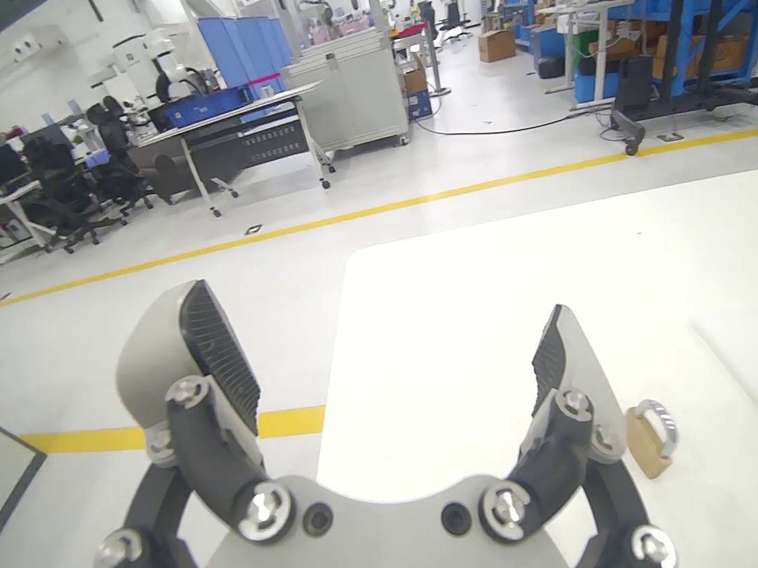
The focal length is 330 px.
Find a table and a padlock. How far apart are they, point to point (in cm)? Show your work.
Table: at (724, 262), depth ≈ 35.4 cm
Padlock: at (648, 434), depth ≈ 22.8 cm
Gap across the image ≈ 23.9 cm
Depth gap = 35.4 - 22.8 = 12.6 cm
Distance = √(gap across the image² + depth gap²) = √(23.9² + 12.6²) = 27.0 cm
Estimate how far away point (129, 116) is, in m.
3.105
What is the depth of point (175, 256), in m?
2.443
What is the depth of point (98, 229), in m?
3.564
